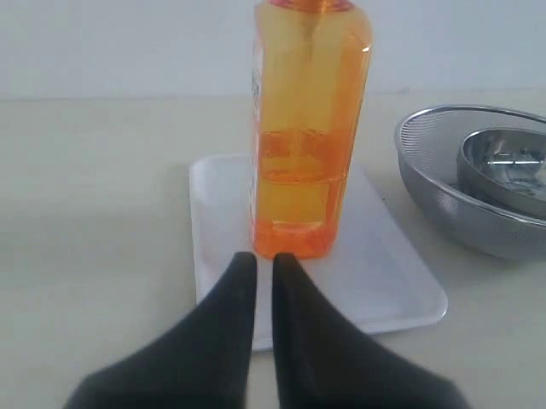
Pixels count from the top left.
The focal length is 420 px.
- the point at (245,27) depth value (meters): 0.604
- more distant of the point at (245,325) / the point at (206,53): point at (206,53)
- the point at (461,113) depth (from camera) (meters): 0.480
- closest between the point at (400,315) and the point at (124,105): point at (400,315)
- depth of the point at (217,137) (meters): 0.555
